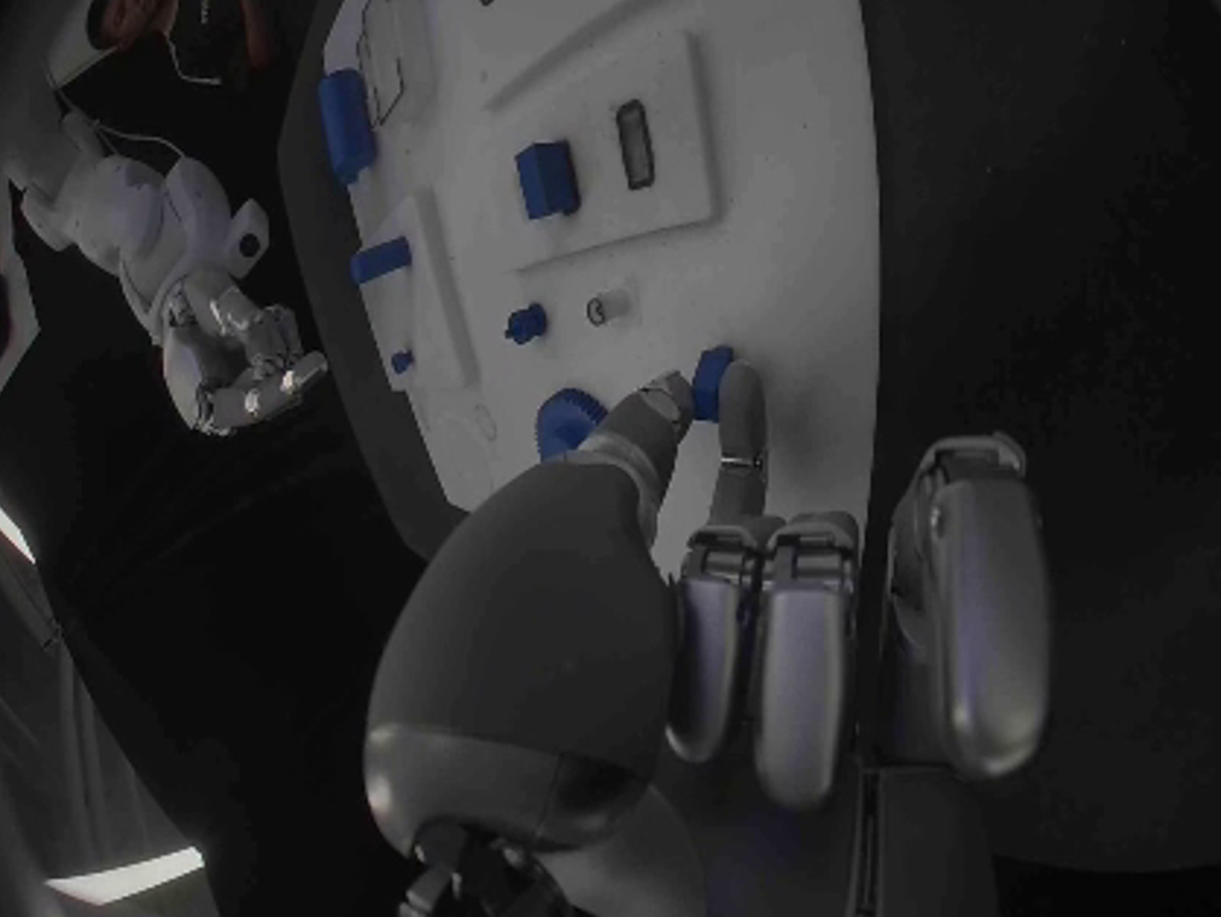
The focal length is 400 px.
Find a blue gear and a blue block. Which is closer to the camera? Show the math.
Blue gear: at (568, 416), depth ≈ 20.1 cm
Blue block: at (547, 176), depth ≈ 12.9 cm
Comparison: 12.9 < 20.1
Closer: blue block
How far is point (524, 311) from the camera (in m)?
0.189
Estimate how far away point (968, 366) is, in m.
0.102
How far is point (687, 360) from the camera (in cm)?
15.9
